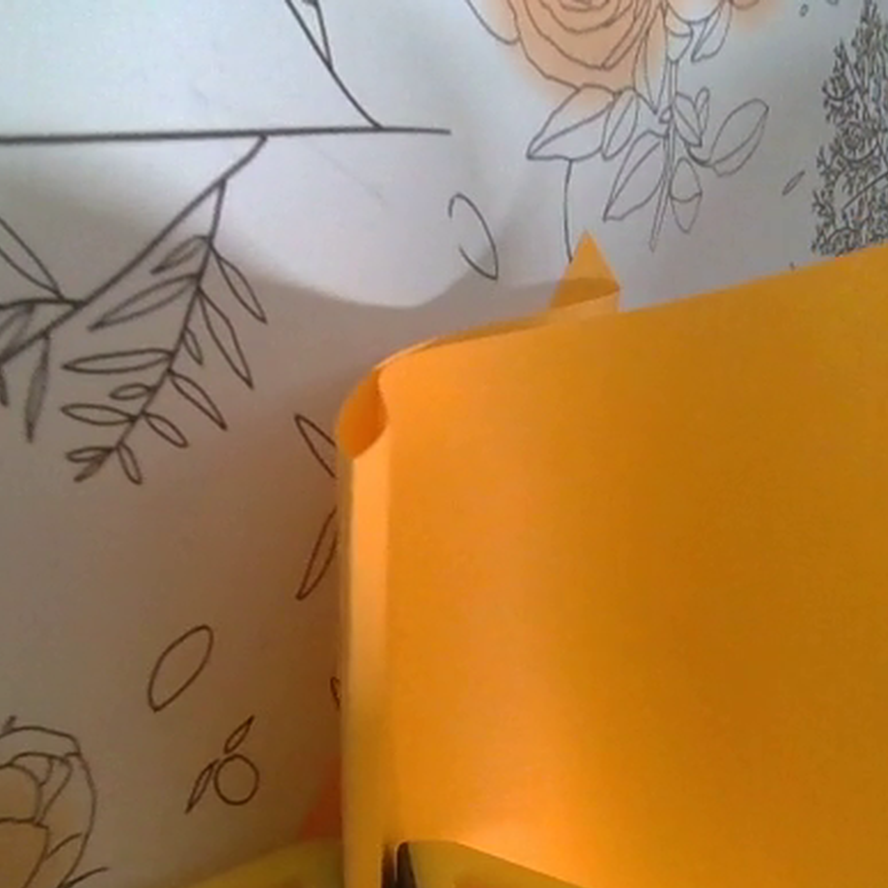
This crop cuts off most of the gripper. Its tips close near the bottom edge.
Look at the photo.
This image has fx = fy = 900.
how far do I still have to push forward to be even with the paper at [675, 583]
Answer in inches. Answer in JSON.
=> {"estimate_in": 0.7}
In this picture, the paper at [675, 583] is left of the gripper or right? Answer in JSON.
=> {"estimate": "right"}
